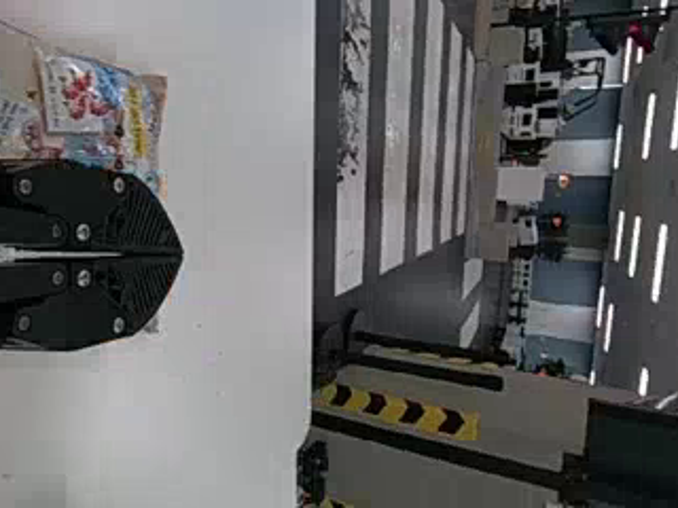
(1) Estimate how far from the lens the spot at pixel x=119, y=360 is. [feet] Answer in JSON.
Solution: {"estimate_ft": 1.1}
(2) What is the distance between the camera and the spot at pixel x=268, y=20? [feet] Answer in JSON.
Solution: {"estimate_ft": 1.5}
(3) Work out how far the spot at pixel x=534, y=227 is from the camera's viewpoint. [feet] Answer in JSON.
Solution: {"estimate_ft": 42.2}
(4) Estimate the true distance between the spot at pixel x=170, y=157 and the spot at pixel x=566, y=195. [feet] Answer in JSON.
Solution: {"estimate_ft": 45.0}
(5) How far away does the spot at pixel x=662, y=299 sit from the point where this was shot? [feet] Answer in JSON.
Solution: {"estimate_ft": 23.2}
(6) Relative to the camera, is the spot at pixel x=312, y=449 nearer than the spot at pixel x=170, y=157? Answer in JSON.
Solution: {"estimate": false}
